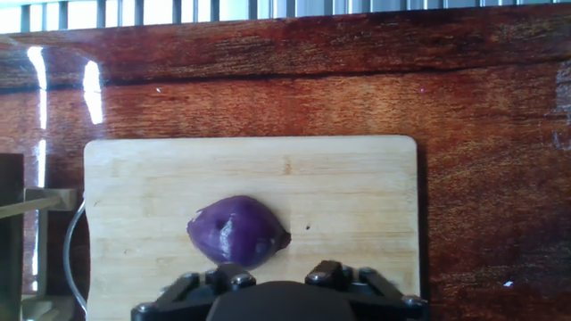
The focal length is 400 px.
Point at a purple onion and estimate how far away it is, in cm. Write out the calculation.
Position in the image: (236, 232)
Endpoints: (212, 204), (262, 263)
Size in the image = √((262 - 212)² + (263 - 204)²) = 77 px
Actual size ≈ 7.5 cm
Distance = focal length · actual size / size in the image = 400 · 7.5 / 77 = 39.0 cm
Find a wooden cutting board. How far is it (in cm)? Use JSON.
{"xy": [334, 182], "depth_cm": 40.6}
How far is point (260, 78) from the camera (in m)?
0.42
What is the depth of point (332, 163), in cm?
40.7
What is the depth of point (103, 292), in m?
0.40
